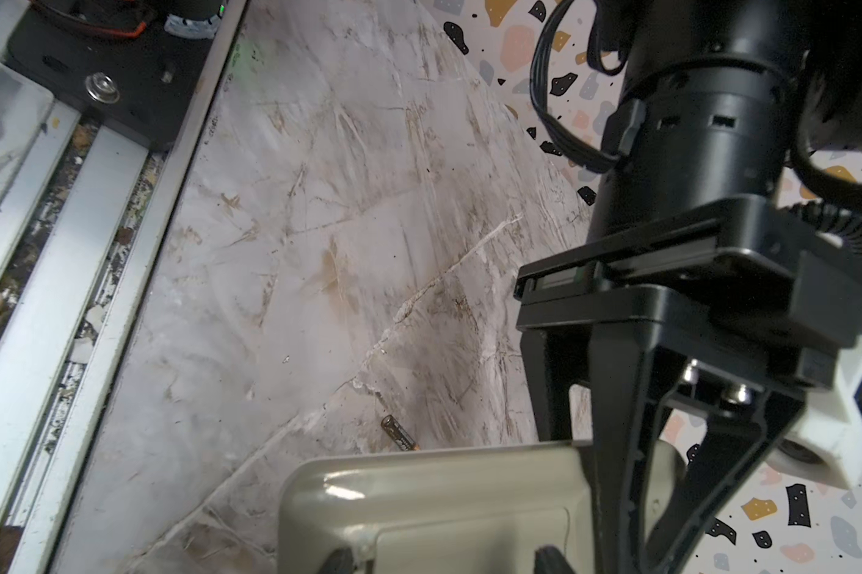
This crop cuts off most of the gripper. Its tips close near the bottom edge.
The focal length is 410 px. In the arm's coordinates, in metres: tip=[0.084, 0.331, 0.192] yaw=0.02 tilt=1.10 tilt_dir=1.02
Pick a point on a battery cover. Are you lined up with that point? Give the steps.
Battery cover: pixel (473, 568)
Where the gripper would land if lowered straight down: (415, 566)
Offset right in the picture ≈ 0.016 m
Offset up in the picture ≈ -0.001 m
Picture right, in the arm's axes = (cos(yaw), sin(yaw)) = (cos(0.02), sin(0.02)) = (1.000, 0.020)
Picture up, in the arm's axes = (-sin(yaw), cos(yaw)) = (-0.020, 1.000)
Move = offset right * picture right + offset up * picture up = 0.016 * (1.000, 0.020) + (-0.001) * (-0.020, 1.000) = (0.016, -0.001) m
New position = tip + move = (0.084, 0.331) + (0.016, -0.001) = (0.100, 0.330) m
Length of the move = sqrt(0.016^2 + (-0.001)^2) = 0.016 m
Lined up (within 0.02 m)? 0.016 < 0.02, so yes
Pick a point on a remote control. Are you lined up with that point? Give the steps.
Remote control: pixel (427, 489)
Where the gripper would land if lowered straight down: (415, 566)
Offset right in the picture ≈ 0.002 m
Offset up in the picture ≈ 0.016 m
Picture right, in the arm's axes = (cos(yaw), sin(yaw)) = (cos(0.02), sin(0.02)) = (1.000, 0.020)
Picture up, in the arm's axes = (-sin(yaw), cos(yaw)) = (-0.020, 1.000)
Move = offset right * picture right + offset up * picture up = 0.002 * (1.000, 0.020) + 0.016 * (-0.020, 1.000) = (0.002, 0.016) m
New position = tip + move = (0.084, 0.331) + (0.002, 0.016) = (0.086, 0.347) m
Length of the move = sqrt(0.002^2 + 0.016^2) = 0.016 m
Lined up (within 0.02 m)? 0.016 < 0.02, so yes
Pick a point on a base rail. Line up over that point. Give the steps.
Base rail: pixel (60, 303)
Where the gripper would land if lowered straight down: (415, 566)
Offset right in the picture ≈ -0.072 m
Offset up in the picture ≈ 0.096 m
Picture right, in the arm's axes = (cos(yaw), sin(yaw)) = (cos(0.02), sin(0.02)) = (1.000, 0.020)
Picture up, in the arm's axes = (-sin(yaw), cos(yaw)) = (-0.020, 1.000)
Move = offset right * picture right + offset up * picture up = -0.072 * (1.000, 0.020) + 0.096 * (-0.020, 1.000) = (-0.074, 0.095) m
New position = tip + move = (0.084, 0.331) + (-0.074, 0.095) = (0.010, 0.426) m
Length of the move = sqrt((-0.074)^2 + 0.095^2) = 0.120 m
Lined up before the move (within 0.02 m)? 0.120 >= 0.02, so no
